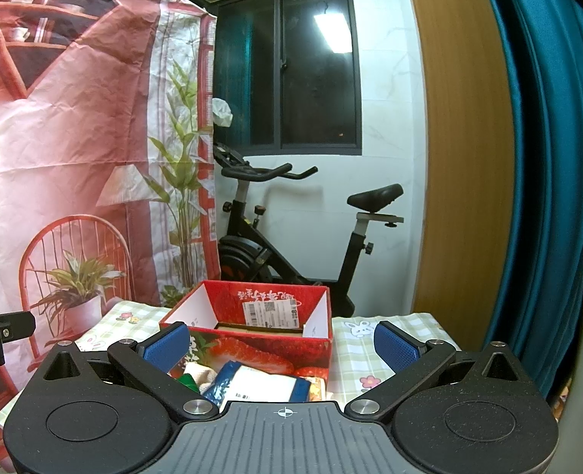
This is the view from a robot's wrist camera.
From where the picture was taken, the point at column 336, row 356 is about 569mm away.
Comparing how far the point at column 408, row 197 and the point at column 479, row 444 are from the camera, the nearer is the point at column 479, row 444.
From the point at column 336, row 356 to the red box at pixel column 257, row 349 it is 217mm.
Depth-wise, of the point at column 283, row 234 and the red box at pixel column 257, row 349, the nearer is the red box at pixel column 257, row 349.
From the viewpoint of this photo, the point at column 393, row 38 is 1178mm away.
